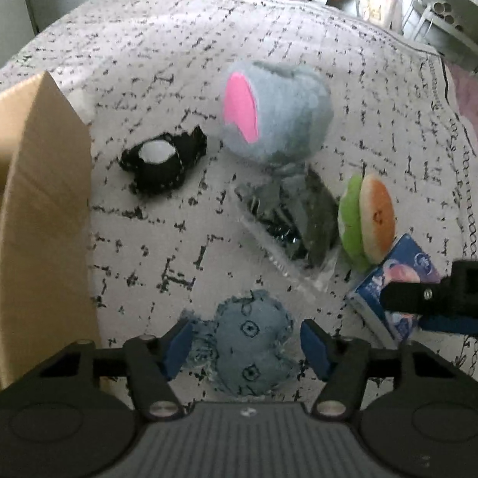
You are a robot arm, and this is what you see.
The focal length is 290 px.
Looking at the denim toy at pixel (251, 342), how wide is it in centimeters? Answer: 5.6 cm
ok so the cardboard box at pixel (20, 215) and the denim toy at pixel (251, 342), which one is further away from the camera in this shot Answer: The denim toy
